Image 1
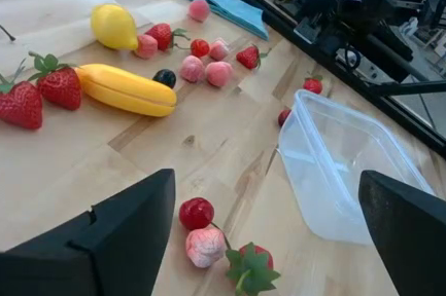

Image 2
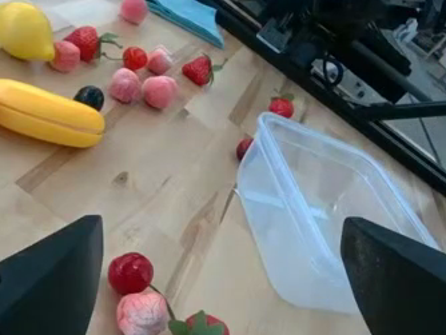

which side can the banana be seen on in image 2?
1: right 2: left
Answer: 2: left
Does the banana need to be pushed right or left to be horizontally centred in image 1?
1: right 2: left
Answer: 1: right
